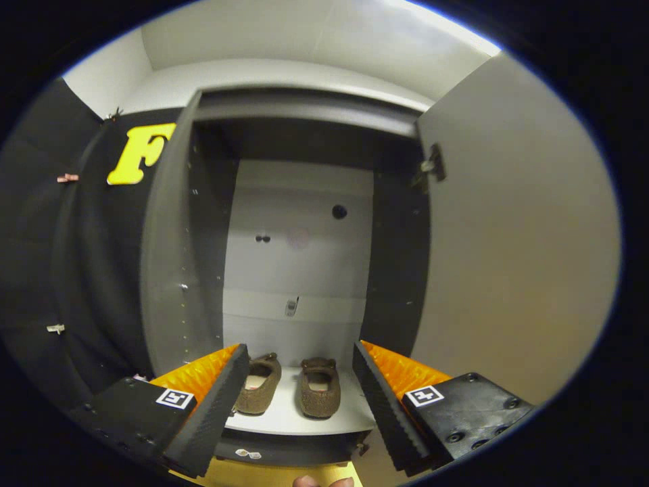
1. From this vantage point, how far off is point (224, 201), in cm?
41.7 cm.
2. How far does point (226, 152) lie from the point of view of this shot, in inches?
15.3 in.
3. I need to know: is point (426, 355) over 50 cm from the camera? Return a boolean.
False
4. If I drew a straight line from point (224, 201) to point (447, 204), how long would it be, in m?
0.409 m.
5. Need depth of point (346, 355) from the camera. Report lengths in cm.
47.1 cm.
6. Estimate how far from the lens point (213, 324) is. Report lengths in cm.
38.0 cm.
